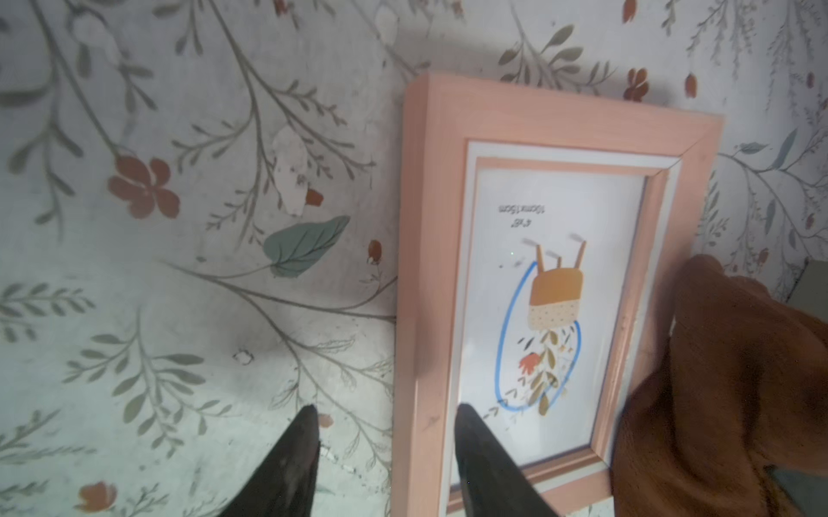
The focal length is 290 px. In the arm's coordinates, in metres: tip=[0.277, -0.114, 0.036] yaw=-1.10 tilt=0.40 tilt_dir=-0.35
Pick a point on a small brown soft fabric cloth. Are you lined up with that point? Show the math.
Small brown soft fabric cloth: at (729, 413)
Going straight down, the gripper lands at: (378, 379)
Offset right in the picture ≈ 0.136 m
Offset up in the picture ≈ -0.014 m
Picture right, in the arm's axes = (cos(yaw), sin(yaw)) = (cos(-1.10), sin(-1.10)) = (0.454, -0.891)
Picture up, in the arm's axes = (-sin(yaw), cos(yaw)) = (0.891, 0.454)
Move = offset right × picture right + offset up × picture up = 0.136 × (0.454, -0.891) + (-0.014) × (0.891, 0.454) = (0.049, -0.128) m
Target = tip + move = (0.277, -0.114) + (0.049, -0.128) = (0.326, -0.242) m
Distance to move = √(0.049² + (-0.128)²) = 0.137 m
Lined up (within 0.02 m)? 0.137 ≥ 0.02, so no
